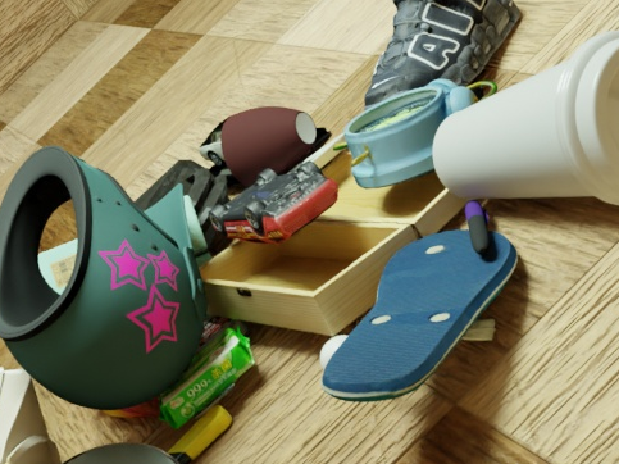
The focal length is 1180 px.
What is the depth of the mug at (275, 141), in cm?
132.8
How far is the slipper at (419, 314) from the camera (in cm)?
93.2
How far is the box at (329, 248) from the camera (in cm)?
116.0
